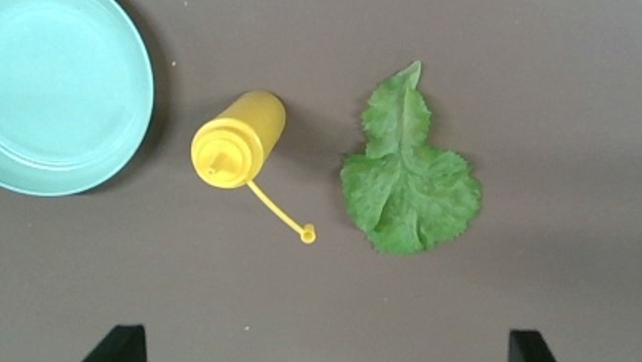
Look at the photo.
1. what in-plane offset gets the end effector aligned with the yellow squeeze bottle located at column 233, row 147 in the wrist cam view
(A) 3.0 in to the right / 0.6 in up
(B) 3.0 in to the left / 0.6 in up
B
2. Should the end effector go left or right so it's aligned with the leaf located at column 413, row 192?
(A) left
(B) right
B
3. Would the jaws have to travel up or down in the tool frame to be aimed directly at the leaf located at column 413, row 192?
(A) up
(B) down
B
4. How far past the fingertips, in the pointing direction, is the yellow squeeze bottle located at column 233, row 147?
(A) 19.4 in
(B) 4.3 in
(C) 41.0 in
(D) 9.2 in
D
